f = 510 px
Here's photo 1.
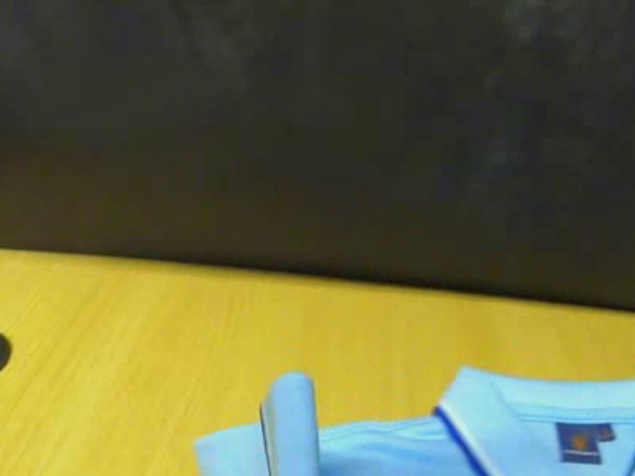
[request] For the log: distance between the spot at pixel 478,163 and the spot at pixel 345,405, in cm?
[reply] 17
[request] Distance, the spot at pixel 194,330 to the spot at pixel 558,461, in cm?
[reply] 23
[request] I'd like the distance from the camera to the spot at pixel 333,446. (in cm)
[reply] 22
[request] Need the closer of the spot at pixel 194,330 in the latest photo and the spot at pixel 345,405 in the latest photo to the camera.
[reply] spot at pixel 345,405 in the latest photo
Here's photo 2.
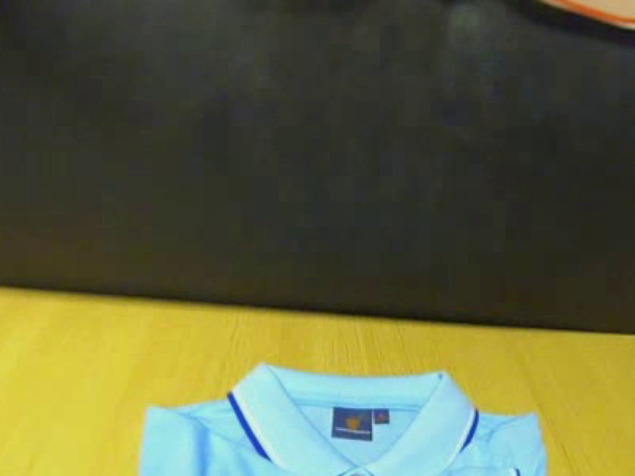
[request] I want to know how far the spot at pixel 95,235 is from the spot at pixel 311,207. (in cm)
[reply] 18
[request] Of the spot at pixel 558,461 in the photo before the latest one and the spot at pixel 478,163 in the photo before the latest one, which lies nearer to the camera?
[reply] spot at pixel 558,461 in the photo before the latest one
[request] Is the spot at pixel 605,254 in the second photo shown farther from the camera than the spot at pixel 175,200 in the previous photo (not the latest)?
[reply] yes
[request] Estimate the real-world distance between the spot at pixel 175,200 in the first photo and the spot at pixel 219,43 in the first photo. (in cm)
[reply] 12
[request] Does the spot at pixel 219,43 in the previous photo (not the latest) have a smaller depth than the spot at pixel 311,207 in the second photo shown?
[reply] yes
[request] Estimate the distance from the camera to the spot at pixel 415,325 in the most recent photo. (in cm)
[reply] 43
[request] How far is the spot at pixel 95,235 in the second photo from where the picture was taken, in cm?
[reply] 39
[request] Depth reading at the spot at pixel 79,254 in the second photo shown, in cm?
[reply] 40
